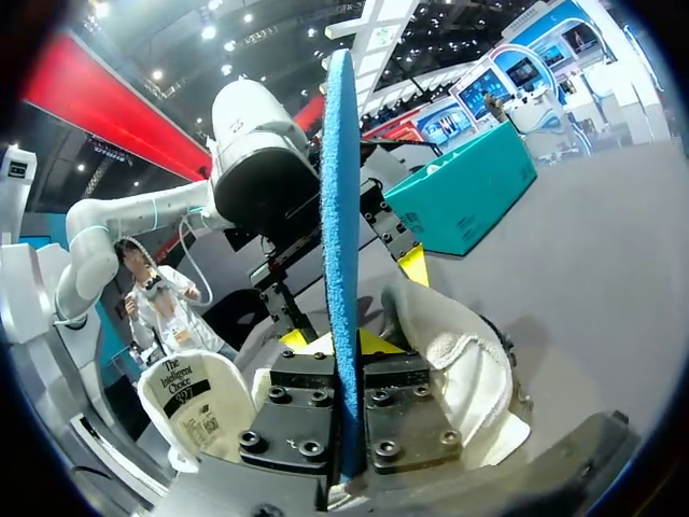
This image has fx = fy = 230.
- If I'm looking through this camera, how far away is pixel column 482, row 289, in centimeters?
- 23.5 centimeters.
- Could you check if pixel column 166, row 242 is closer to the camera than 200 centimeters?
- Nope.
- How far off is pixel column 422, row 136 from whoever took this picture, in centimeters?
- 618.6 centimeters.
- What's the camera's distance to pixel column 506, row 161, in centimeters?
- 34.1 centimeters.
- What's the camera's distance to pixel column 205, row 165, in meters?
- 5.072 meters.
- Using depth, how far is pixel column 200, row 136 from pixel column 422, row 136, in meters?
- 6.488 meters.
